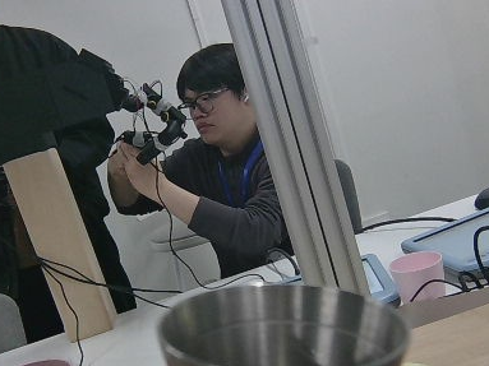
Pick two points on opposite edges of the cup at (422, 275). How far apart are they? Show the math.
Actual span ≈ 6.6 cm
Opposite edges: (395, 281), (443, 271)
Span in the image = √((443 - 395)² + (281 - 271)²) = 49 px
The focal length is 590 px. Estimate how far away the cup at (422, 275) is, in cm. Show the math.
Distance from the camera = focal length · actual span / span in the image = 590 · 6.6 / 49 = 79.5 cm
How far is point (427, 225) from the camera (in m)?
1.253
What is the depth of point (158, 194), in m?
1.355
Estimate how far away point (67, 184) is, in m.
1.225
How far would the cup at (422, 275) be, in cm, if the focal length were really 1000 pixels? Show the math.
Distance from the camera = focal length · actual span / span in the image = 1000 · 6.6 / 49 = 134.7 cm
